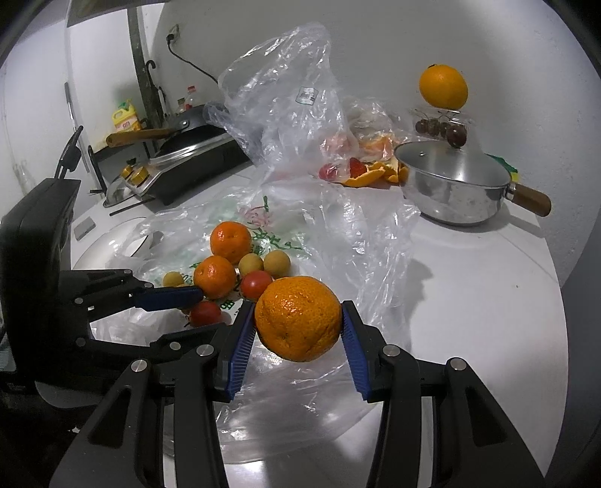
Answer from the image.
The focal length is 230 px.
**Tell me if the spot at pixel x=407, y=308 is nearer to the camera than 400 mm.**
yes

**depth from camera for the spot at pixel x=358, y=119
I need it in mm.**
About 355 mm.

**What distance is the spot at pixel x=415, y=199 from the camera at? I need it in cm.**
25.3 cm.

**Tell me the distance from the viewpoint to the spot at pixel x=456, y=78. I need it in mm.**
That's 246 mm.

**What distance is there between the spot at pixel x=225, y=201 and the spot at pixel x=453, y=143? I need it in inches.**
Around 12.0 in.

